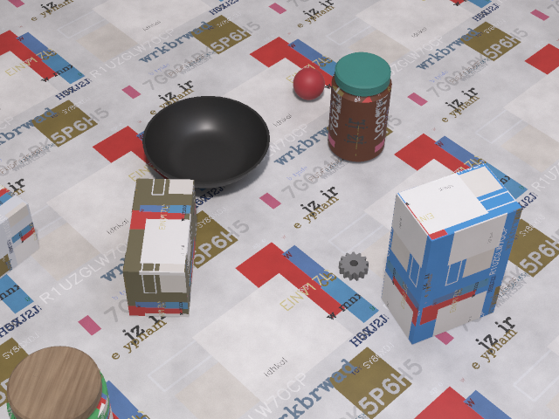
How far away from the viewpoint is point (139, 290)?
3.393ft

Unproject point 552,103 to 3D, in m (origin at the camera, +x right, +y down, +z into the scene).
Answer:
(0.343, -0.133, 1.297)

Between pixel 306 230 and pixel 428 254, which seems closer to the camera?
pixel 428 254

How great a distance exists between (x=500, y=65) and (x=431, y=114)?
138 millimetres

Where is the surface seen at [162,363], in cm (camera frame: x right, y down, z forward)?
(-11.7, 15.3, 102.8)

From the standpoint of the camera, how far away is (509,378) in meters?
1.022

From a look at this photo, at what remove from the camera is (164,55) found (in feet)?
4.426

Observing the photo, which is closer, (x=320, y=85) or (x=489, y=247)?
(x=489, y=247)

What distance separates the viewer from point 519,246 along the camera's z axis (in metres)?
1.137

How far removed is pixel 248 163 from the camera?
1.201 m

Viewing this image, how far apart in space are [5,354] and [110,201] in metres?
0.225

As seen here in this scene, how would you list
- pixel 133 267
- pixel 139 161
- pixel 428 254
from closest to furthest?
pixel 428 254 → pixel 133 267 → pixel 139 161

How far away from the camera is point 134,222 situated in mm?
1055

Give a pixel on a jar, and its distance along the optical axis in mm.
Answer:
(359,106), 1150 mm

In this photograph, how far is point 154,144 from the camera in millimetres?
1205

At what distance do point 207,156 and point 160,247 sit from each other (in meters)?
0.214

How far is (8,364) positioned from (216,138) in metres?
0.375

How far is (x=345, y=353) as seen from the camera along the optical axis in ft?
3.411
